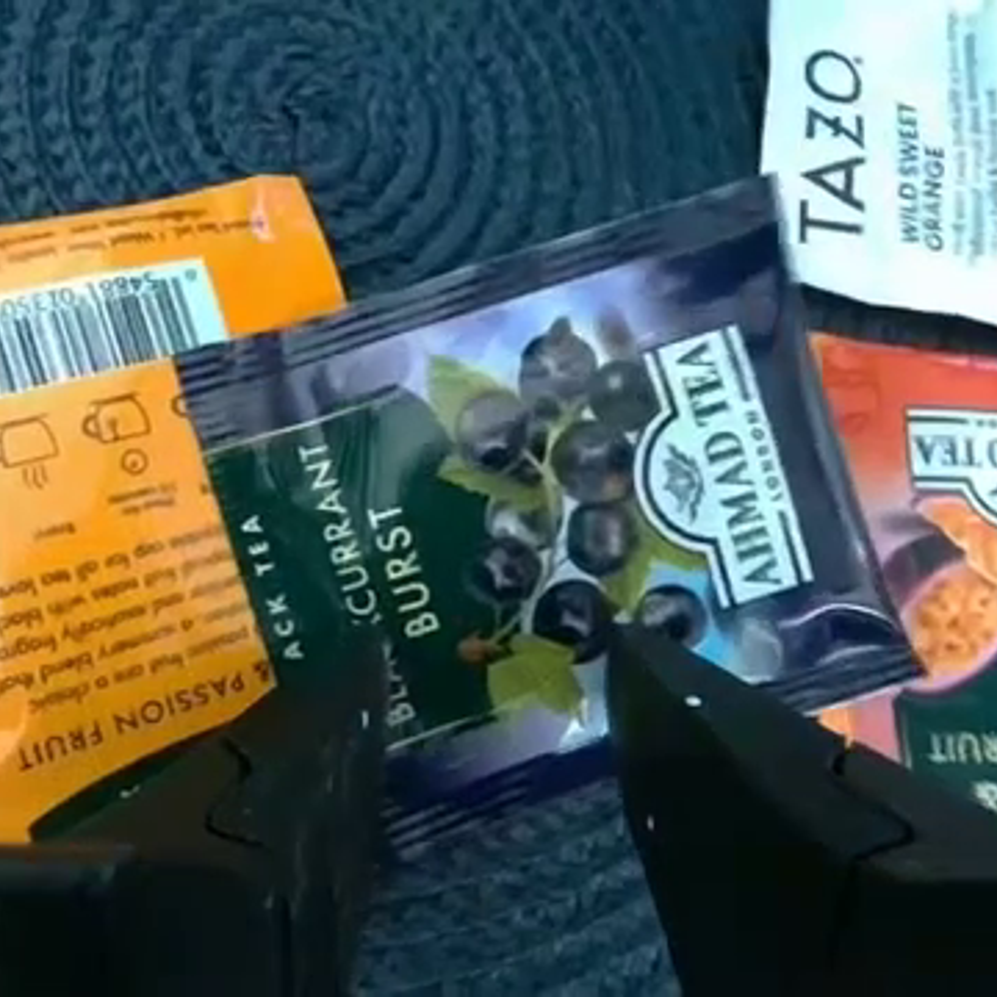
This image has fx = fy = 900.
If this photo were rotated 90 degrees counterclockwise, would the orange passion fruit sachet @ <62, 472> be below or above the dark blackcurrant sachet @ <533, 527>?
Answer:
below
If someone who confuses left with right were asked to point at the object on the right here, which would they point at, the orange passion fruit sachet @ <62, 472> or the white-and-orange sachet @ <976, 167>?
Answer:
the orange passion fruit sachet
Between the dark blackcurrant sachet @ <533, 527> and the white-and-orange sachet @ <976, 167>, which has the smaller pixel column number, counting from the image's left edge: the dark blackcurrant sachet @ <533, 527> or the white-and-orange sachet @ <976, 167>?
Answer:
the dark blackcurrant sachet
